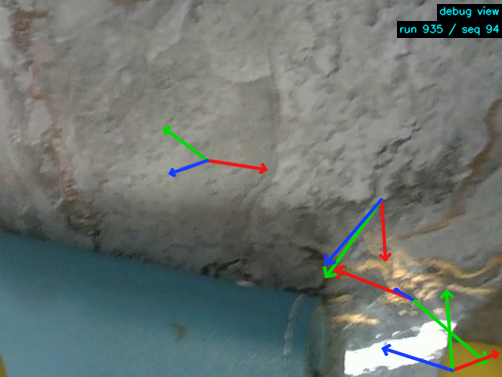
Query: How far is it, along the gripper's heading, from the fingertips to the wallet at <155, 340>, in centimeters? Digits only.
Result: 0.5
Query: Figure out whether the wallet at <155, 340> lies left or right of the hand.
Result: left
